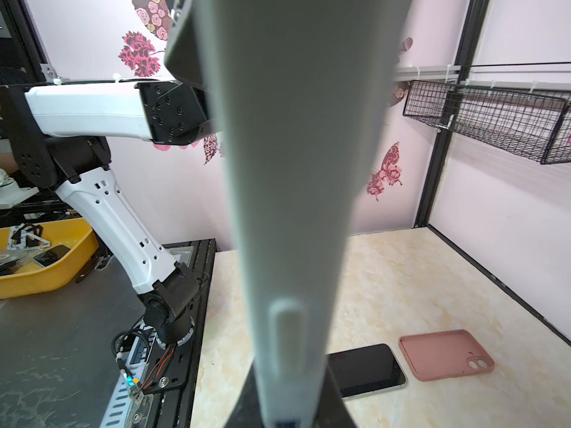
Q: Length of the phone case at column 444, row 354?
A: Around 15.4 cm
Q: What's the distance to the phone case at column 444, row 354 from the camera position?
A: Around 45.1 cm
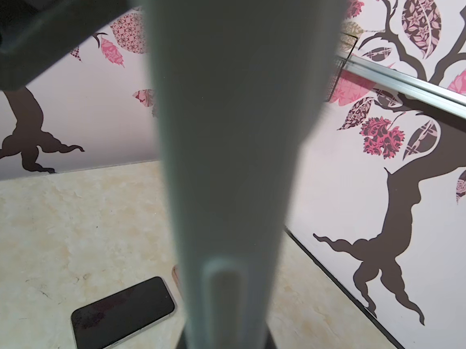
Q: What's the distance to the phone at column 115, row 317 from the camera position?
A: Around 41.7 cm
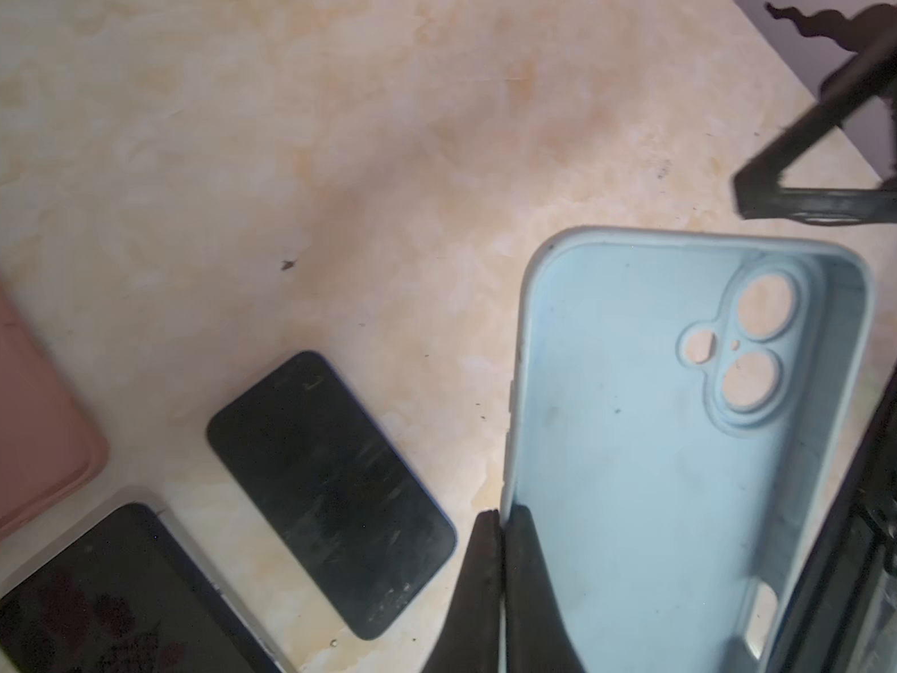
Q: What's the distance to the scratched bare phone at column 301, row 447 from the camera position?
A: Around 21.8 cm
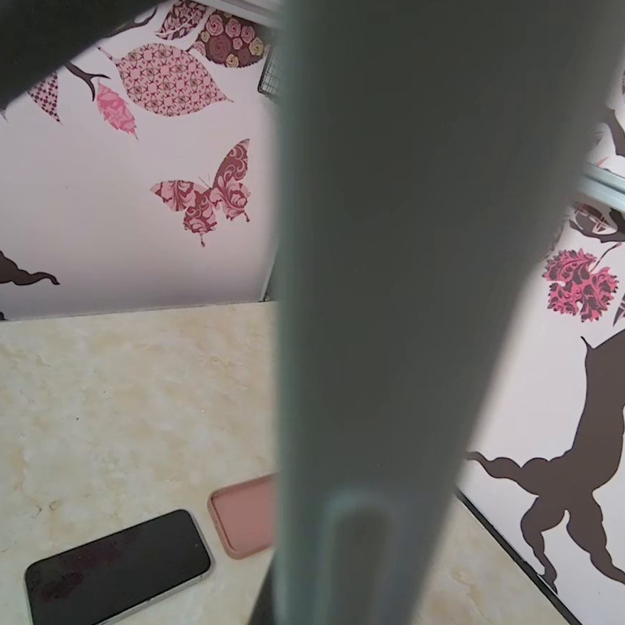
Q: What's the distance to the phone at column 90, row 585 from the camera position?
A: Around 40.6 cm
